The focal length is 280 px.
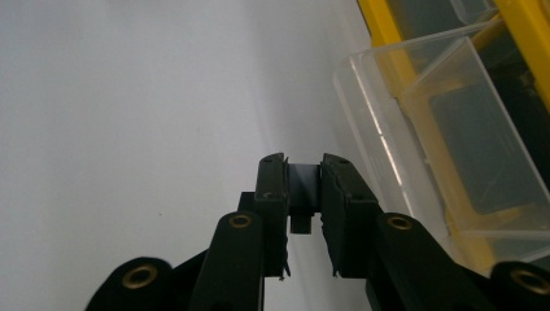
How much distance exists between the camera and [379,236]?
6.4 cm

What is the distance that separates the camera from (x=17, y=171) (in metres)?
0.217

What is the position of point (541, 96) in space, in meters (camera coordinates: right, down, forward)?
(0.141, -0.031, 0.148)

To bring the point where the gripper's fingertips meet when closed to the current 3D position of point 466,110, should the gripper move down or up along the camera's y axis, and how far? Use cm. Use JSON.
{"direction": "up", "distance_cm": 3.4}

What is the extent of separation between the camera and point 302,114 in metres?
0.247

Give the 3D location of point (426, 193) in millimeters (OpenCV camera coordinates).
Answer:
(128, 32, 236)

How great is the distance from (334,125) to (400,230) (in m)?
0.189

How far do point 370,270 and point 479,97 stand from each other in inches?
5.65

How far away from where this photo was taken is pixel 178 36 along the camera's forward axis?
0.257 meters

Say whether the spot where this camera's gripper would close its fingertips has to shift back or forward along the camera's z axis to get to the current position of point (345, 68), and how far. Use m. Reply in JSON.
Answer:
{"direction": "forward", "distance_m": 0.032}

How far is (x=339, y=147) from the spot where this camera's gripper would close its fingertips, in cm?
13.8

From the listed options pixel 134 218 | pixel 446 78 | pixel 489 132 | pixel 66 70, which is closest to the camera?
pixel 489 132

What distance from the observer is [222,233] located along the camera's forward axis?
6.2cm

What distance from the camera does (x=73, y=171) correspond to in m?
0.220

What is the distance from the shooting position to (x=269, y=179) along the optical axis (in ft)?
0.265

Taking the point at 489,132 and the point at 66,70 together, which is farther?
the point at 66,70

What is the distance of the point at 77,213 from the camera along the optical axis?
0.212m

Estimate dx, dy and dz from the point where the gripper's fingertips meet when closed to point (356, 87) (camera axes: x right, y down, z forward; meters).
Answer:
(0.032, -0.041, 0.029)

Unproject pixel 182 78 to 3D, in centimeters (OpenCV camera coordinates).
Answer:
(-8.1, -6.7, 24.7)

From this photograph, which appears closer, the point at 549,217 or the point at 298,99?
the point at 549,217

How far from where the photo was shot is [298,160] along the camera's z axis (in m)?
0.236

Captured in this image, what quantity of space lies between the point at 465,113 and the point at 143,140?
233mm

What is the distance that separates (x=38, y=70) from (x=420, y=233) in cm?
30.6

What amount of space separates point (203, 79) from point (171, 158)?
75 millimetres

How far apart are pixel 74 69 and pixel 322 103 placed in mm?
217

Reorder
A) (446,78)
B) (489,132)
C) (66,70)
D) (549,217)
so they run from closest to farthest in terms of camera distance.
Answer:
(549,217)
(489,132)
(446,78)
(66,70)

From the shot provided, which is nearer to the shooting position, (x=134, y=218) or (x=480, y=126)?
(x=480, y=126)
